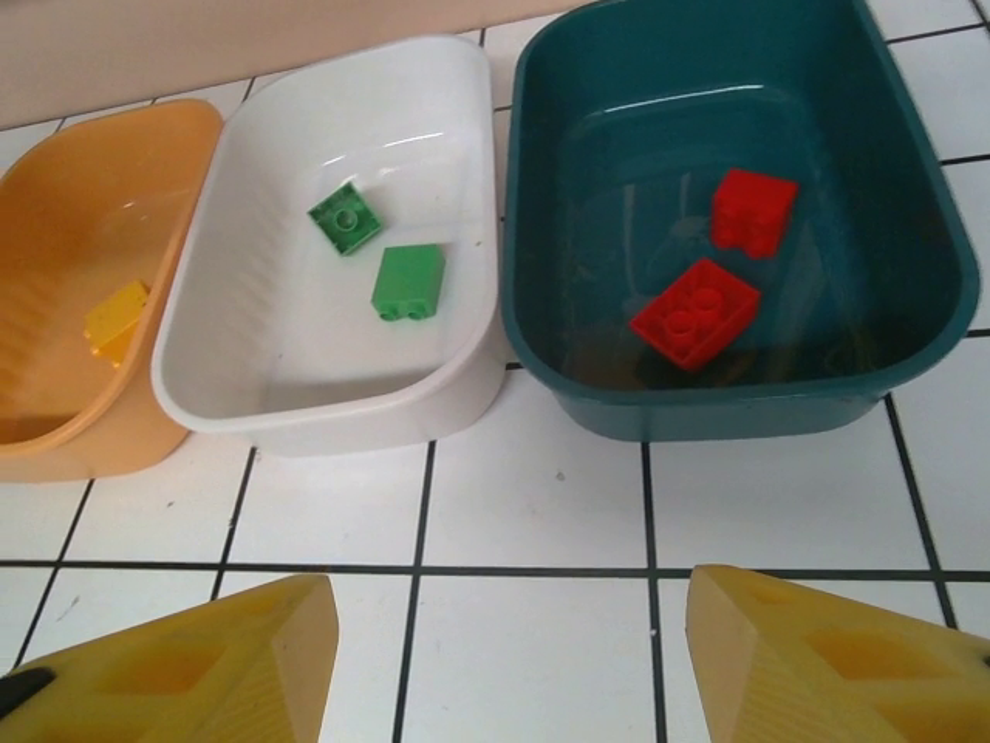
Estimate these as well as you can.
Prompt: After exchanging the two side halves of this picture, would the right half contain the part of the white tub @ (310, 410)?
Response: yes

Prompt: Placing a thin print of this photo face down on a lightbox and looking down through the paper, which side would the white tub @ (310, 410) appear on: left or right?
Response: right

